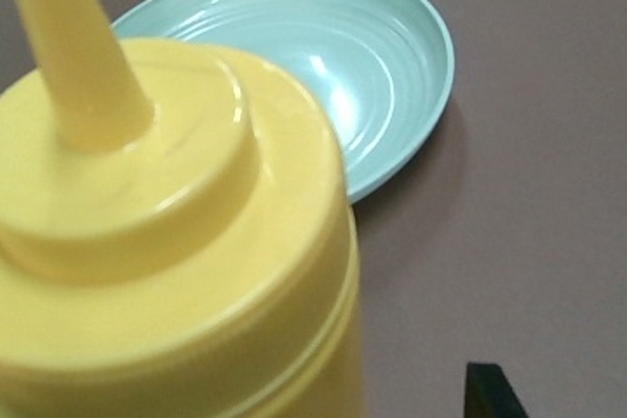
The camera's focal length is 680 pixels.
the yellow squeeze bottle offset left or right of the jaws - left 0.01m
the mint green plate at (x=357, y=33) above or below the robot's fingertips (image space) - above
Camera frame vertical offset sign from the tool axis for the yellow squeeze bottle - up
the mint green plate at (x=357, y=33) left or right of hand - right
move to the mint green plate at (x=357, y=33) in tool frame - right 0.03m, up 0.09m and forward 0.22m
